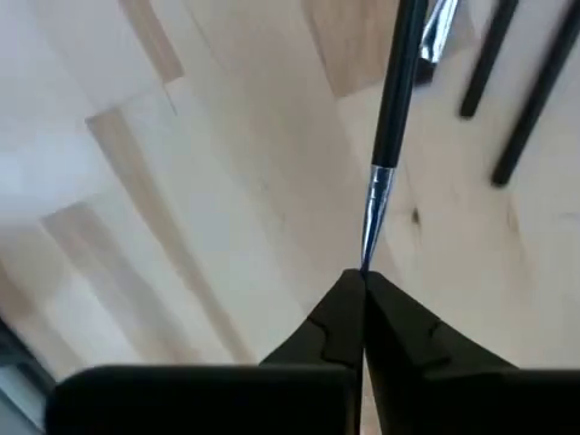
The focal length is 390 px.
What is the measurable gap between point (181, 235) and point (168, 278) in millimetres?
24

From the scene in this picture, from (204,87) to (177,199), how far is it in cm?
4.5

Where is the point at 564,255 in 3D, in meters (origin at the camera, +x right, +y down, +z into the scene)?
(0.103, 0.014, 0.136)

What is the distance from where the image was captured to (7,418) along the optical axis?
0.206 m

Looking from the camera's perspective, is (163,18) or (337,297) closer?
(337,297)

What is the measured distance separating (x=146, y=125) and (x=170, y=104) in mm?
13

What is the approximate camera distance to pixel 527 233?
0.444ft

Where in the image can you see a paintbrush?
(394, 116)

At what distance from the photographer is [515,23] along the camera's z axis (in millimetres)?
109

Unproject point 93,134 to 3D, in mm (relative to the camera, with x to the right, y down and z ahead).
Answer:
(-71, -30, 150)

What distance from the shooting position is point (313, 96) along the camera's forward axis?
0.129m

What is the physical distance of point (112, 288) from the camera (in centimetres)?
18.1

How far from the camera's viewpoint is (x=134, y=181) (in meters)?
0.155

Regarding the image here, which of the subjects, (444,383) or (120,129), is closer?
(444,383)

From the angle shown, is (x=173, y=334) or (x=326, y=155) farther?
(x=173, y=334)

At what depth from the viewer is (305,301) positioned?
0.545 ft

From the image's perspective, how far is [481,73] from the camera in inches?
4.56

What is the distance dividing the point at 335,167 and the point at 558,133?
2.93 inches
